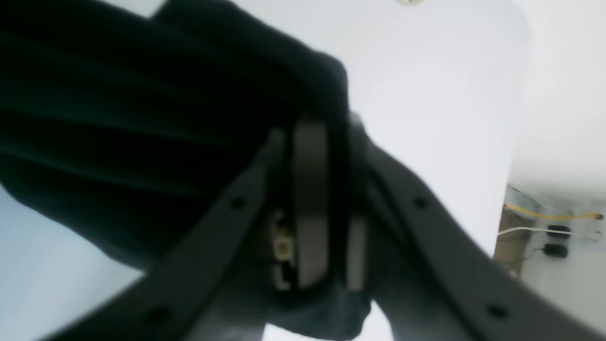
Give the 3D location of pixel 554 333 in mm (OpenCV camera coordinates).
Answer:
(33, 21, 52)

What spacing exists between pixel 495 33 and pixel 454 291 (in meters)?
0.569

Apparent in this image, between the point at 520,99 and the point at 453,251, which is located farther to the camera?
the point at 520,99

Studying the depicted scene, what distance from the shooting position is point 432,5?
49.8cm

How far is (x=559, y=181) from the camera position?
4.052 ft

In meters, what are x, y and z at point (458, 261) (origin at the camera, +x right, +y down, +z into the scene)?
(0.026, 0.015, 0.067)

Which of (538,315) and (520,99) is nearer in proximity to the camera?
(538,315)

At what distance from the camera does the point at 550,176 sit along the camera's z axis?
4.000 feet

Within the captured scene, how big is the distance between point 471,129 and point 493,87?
0.247 ft

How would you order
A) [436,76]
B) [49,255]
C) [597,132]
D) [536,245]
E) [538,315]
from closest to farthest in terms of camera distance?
[538,315] → [49,255] → [436,76] → [597,132] → [536,245]

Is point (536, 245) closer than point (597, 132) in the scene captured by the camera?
No

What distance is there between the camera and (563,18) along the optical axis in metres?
0.643

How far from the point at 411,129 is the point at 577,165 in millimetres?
899

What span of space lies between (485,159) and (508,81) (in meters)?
0.120

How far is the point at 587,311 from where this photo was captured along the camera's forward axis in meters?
1.238

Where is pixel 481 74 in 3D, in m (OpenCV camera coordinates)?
(0.230, -0.123, 0.517)

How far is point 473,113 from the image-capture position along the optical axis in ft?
1.654

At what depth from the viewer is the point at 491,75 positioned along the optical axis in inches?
20.64

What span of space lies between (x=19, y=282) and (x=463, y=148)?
1.471ft

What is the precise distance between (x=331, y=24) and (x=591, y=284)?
51.05 inches

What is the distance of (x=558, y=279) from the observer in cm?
133.9

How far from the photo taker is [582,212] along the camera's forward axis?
51.55 inches

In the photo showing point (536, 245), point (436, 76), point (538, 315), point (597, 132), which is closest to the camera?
point (538, 315)
